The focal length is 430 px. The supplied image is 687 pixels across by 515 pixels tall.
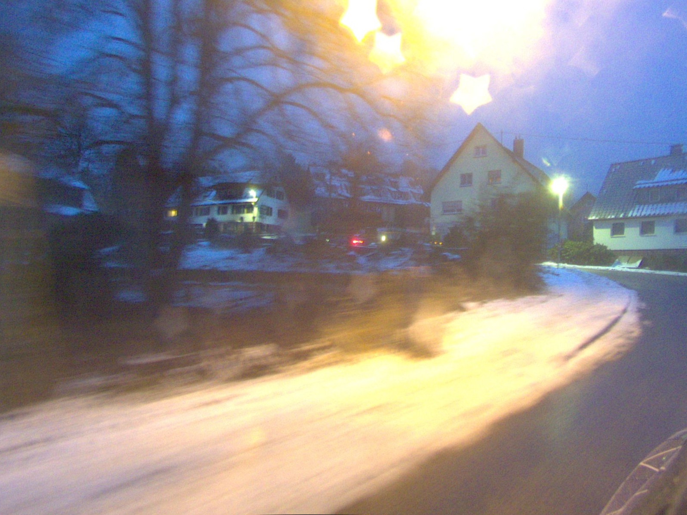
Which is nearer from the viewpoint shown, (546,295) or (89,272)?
(546,295)

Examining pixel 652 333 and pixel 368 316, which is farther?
pixel 652 333

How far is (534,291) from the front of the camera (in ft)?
41.2

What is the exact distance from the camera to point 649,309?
11.6m

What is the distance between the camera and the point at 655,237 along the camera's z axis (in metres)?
34.6

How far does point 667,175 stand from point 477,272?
32347 millimetres

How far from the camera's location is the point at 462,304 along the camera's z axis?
9.40 m

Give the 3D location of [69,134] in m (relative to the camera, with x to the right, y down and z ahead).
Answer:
(-4.16, -1.79, 6.16)

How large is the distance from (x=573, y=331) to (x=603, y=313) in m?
2.72

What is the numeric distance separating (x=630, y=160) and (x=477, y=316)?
40.1 meters

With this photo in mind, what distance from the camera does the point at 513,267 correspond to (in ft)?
41.5

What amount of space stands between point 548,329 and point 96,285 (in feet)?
44.2

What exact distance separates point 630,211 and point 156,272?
36221 mm

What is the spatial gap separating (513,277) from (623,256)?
91.3 ft

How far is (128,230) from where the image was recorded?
2661cm

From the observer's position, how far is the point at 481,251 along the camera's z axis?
1292 cm

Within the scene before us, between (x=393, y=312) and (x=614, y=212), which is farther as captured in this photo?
(x=614, y=212)

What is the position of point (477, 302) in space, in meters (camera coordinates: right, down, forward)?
(2.95, 0.95, 9.73)

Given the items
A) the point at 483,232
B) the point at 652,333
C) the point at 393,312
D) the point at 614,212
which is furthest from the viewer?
the point at 614,212

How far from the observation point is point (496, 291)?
11.2m

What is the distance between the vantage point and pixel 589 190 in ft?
255

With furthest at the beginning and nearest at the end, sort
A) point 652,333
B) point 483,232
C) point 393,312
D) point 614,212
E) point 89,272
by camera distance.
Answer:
point 614,212 > point 89,272 > point 483,232 > point 652,333 > point 393,312

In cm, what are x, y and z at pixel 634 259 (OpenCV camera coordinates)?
(2238, 16, 3479)
